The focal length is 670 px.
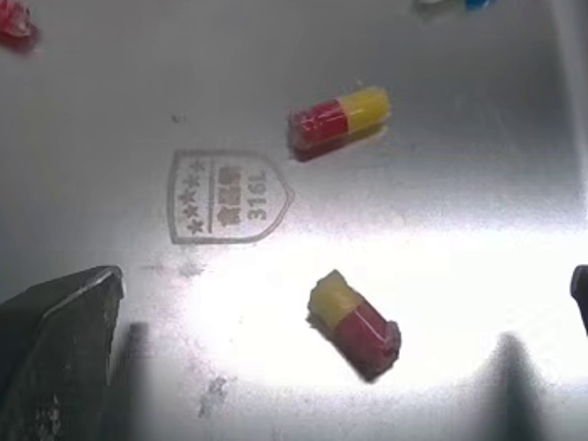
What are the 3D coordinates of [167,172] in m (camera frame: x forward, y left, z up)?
(0.133, 0.025, 0.009)

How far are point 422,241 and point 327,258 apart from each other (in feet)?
0.06

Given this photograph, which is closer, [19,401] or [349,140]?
[19,401]

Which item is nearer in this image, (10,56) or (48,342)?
(48,342)

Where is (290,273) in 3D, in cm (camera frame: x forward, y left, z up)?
(12.4, 0.1, -1.0)

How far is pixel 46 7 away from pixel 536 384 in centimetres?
12.8

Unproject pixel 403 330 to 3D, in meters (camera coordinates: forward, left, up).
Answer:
(0.120, -0.020, -0.020)

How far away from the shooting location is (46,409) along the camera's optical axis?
0.07 meters

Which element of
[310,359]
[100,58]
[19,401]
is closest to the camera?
[19,401]

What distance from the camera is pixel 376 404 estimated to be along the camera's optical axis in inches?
4.50

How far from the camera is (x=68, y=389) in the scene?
3.04 inches

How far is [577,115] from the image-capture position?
0.14 metres

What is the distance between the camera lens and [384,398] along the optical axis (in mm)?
115

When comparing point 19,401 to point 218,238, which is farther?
point 218,238

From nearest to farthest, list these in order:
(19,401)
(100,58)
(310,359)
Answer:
(19,401) < (310,359) < (100,58)

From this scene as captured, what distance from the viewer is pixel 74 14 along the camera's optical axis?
147 millimetres

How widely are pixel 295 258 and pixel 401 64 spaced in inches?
1.95

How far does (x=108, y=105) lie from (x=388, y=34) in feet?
0.20

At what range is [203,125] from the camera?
0.448 feet

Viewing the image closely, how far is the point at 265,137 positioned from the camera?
0.445ft

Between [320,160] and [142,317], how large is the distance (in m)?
0.05

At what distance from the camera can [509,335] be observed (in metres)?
0.12

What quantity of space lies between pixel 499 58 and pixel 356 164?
4.1 centimetres
